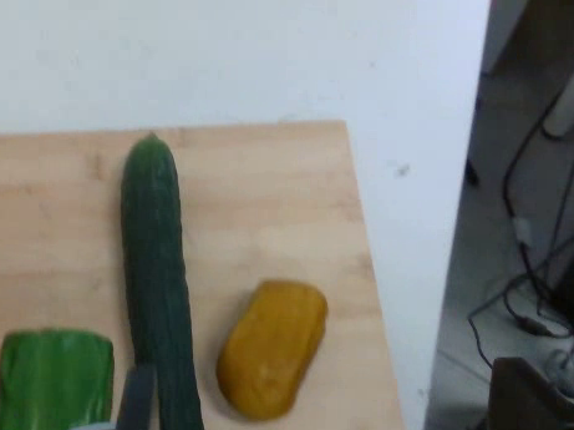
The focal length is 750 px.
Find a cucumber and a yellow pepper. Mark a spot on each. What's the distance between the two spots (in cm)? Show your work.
Cucumber: at (157, 296), depth ≈ 46.6 cm
Yellow pepper: at (268, 352), depth ≈ 44.1 cm
Offset in the image plane ≈ 7.4 cm
Depth offset = 46.6 - 44.1 = 2.5 cm
Total distance = √(offset in the image plane² + depth offset²) = √(7.4² + 2.5²) = 7.8 cm
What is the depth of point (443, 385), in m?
1.110
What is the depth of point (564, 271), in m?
1.179
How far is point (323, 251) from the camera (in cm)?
52.7
